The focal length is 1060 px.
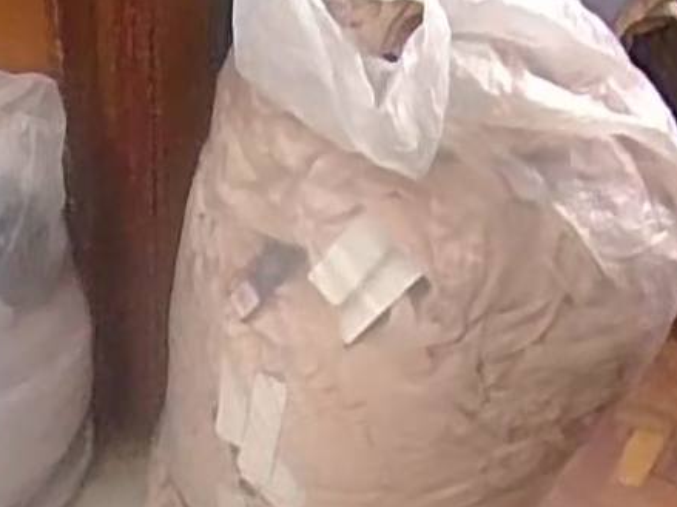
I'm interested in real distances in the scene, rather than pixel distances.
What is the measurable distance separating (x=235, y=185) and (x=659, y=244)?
436 mm

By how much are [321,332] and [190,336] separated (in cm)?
21.0

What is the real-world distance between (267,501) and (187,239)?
1.008 feet

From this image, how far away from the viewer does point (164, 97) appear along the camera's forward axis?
128.0 cm

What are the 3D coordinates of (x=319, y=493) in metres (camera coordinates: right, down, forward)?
(-0.021, 0.246, 1.101)

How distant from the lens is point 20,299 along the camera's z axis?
1165 millimetres

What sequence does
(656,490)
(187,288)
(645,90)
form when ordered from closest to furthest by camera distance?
(645,90), (187,288), (656,490)

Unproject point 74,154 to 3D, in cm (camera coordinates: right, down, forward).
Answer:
(-32.8, -12.3, 128.5)

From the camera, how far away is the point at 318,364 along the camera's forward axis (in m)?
1.082

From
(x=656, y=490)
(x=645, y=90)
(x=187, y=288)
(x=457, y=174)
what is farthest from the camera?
(x=656, y=490)

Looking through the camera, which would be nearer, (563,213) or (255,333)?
(563,213)

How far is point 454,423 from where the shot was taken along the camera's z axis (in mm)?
1043

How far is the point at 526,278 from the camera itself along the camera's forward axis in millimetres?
985

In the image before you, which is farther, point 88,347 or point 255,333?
point 88,347

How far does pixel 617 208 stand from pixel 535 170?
10.2cm

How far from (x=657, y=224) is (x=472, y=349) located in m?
0.211

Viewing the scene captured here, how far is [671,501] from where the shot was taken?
4.887 ft

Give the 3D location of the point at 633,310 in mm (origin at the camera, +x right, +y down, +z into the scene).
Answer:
(265, 51, 1019)

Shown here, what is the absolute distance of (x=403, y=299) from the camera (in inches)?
40.33

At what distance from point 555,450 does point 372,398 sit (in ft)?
0.614

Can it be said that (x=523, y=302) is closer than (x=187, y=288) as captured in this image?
Yes

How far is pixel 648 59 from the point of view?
2156mm

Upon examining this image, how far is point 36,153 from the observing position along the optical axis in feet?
3.764
